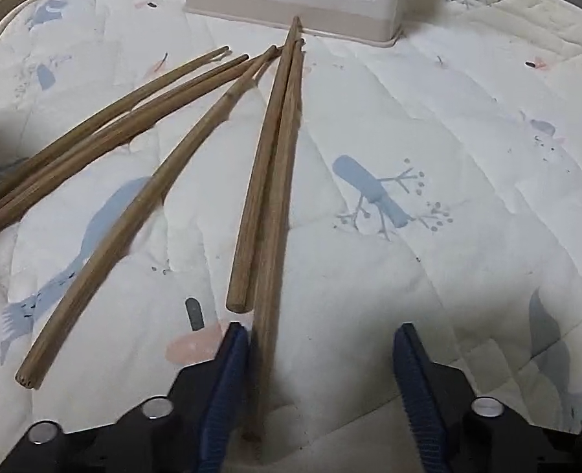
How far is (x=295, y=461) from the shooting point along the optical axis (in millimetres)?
106

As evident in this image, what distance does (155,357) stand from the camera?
0.125 m

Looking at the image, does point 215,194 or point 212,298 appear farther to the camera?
point 215,194

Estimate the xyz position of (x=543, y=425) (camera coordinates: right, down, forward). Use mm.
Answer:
(88, 67, 109)

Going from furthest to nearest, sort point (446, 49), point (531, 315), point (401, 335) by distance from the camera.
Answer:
1. point (446, 49)
2. point (531, 315)
3. point (401, 335)

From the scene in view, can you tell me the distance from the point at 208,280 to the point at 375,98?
0.148 m

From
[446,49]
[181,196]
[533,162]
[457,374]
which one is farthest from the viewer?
[446,49]

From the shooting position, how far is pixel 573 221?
0.169 m

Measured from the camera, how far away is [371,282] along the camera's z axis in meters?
0.146

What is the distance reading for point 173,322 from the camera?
13.4 centimetres

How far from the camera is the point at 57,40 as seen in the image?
0.284 metres

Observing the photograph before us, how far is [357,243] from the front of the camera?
15.7 cm

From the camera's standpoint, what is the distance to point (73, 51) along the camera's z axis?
268mm

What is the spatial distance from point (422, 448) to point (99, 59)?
30.9 centimetres

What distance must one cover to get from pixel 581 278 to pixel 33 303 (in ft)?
0.778

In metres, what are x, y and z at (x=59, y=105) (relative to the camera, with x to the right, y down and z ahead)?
(-0.153, -0.084, 0.220)

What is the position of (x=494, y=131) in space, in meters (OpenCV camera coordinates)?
(0.121, -0.063, 0.211)

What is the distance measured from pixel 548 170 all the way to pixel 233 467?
0.215 metres

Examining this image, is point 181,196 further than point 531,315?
Yes

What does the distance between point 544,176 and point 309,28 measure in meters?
0.200

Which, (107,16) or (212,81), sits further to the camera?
(107,16)

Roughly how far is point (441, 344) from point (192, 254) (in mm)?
99

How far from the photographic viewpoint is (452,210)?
0.557 feet
